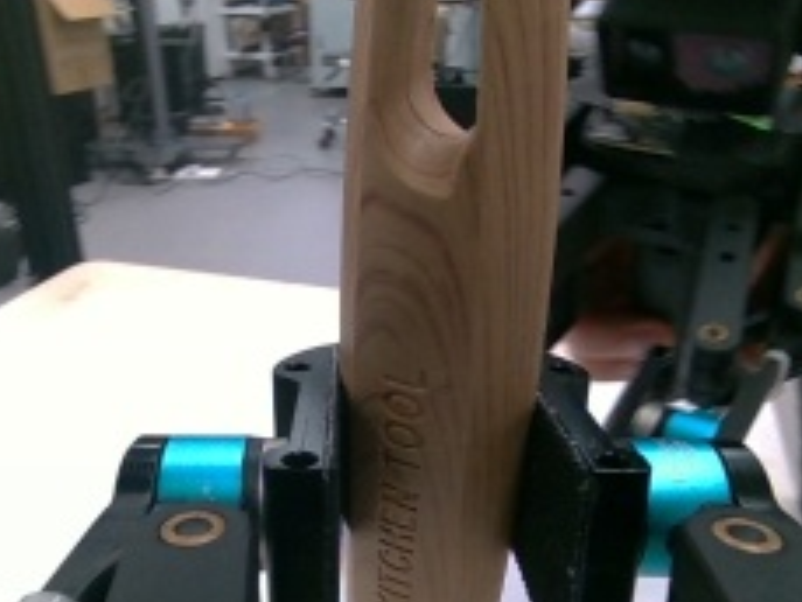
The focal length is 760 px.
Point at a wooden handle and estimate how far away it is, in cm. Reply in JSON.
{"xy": [450, 190], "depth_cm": 7.8}
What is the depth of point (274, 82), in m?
4.92
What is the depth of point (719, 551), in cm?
6.7
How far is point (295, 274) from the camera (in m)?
2.41
